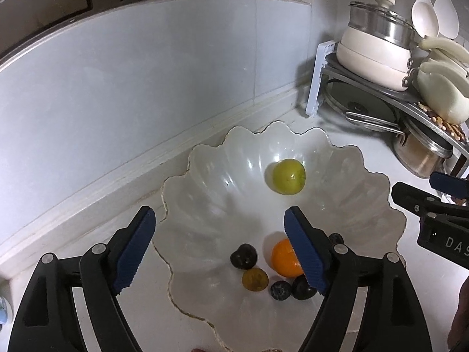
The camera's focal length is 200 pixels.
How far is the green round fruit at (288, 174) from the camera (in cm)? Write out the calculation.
Actual size ≈ 4.8 cm
Edges: (288, 158), (288, 195)
Apparent size = 195 - 158 = 37 px
Depth = focal length × actual size / apparent size = 200 × 4.8 / 37 = 25.9 cm
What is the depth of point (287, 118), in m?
0.410
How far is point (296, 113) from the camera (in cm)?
42.4
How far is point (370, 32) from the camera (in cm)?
22.1
